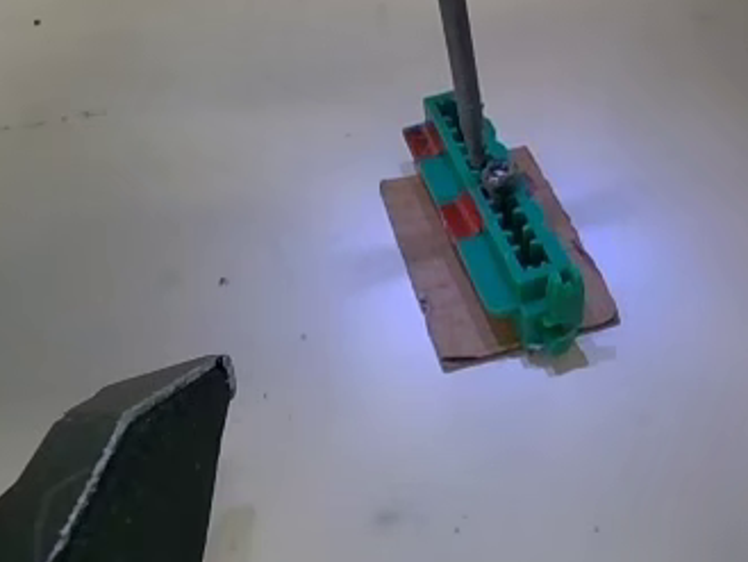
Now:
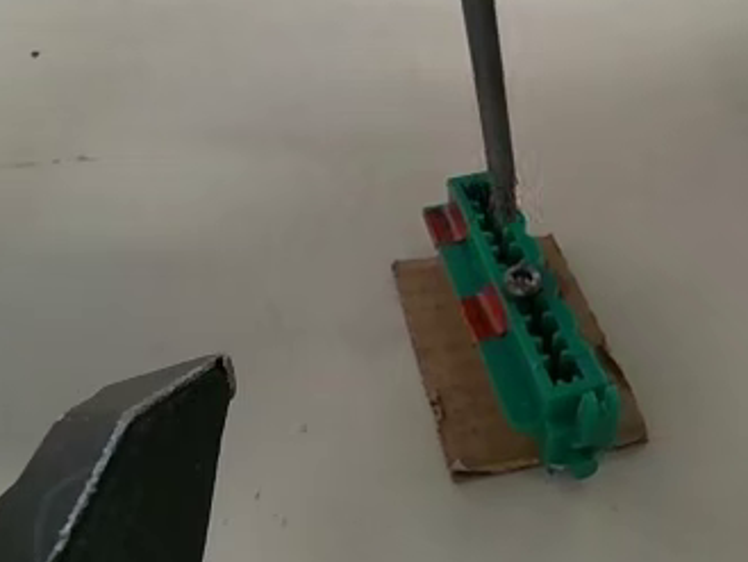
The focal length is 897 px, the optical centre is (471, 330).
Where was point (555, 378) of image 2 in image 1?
[525, 265]
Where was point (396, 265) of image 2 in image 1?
[383, 183]
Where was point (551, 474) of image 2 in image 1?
[530, 354]
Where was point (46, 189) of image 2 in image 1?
[58, 145]
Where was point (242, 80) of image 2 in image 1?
[230, 30]
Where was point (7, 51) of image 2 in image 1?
[12, 23]
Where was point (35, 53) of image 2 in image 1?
[37, 21]
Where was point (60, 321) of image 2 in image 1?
[79, 260]
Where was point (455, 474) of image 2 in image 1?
[444, 362]
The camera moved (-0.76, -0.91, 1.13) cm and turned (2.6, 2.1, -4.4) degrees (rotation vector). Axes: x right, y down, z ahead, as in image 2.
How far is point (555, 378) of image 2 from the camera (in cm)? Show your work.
Same point in image 1: (525, 265)
Lens distortion: small
Without the rotation = (525, 265) rotated by (-2.6, -2.1, 4.4) degrees = (495, 309)
Disparity in y = 309 - 378 = -69 px
Pixels from centre = 309 - 330 = -21 px
Depth = (focal length * move down - pixels from centre * move ahead) / disparity = (897 * (-0.91) - (-21) * 1.13) / (-69) = (-816.27 - (-23.73)) / (-69) = -792.54 / (-69) = 11.5 cm
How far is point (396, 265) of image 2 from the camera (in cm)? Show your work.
Same point in image 1: (383, 183)
Lens distortion: small
Without the rotation = (383, 183) rotated by (-2.6, -2.1, 4.4) degrees = (360, 216)
Disparity in y = 216 - 265 = -49 px
Pixels from centre = 216 - 330 = -114 px
Depth = (focal length * move down - pixels from centre * move ahead) / disparity = (897 * (-0.91) - (-114) * 1.13) / (-49) = (-816.27 - (-128.82)) / (-49) = -687.45 / (-49) = 14.0 cm
